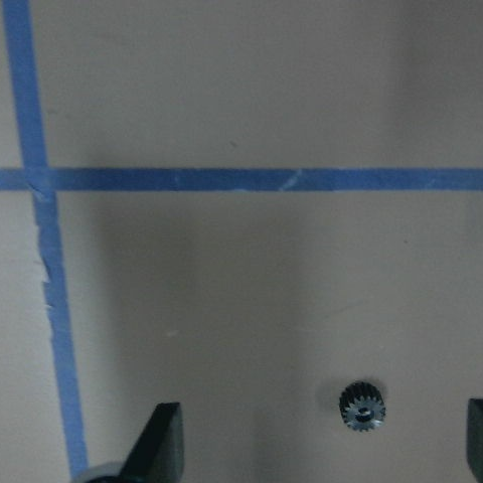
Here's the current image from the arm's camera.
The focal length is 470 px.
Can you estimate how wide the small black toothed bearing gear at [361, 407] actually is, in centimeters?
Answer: 2.1
